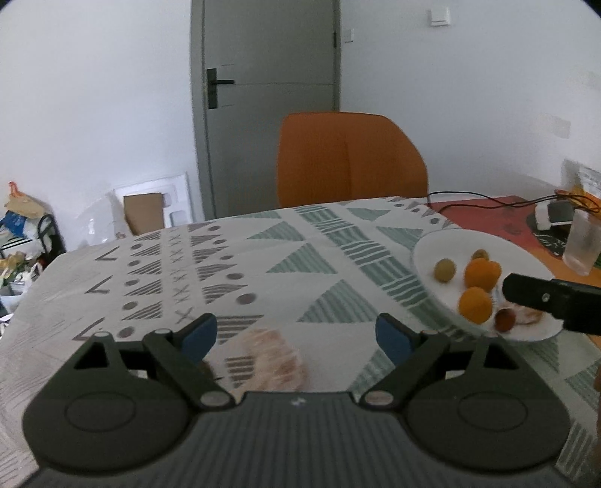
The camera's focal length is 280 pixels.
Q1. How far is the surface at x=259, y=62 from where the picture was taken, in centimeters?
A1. 130.9 cm

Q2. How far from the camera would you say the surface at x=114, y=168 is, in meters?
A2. 1.295 m

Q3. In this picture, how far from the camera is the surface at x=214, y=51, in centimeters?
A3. 119.1 cm

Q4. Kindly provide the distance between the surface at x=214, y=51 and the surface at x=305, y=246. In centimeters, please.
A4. 143.8 cm

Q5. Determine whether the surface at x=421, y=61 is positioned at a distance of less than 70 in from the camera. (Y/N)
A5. Y

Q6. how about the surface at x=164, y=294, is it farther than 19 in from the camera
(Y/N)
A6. N

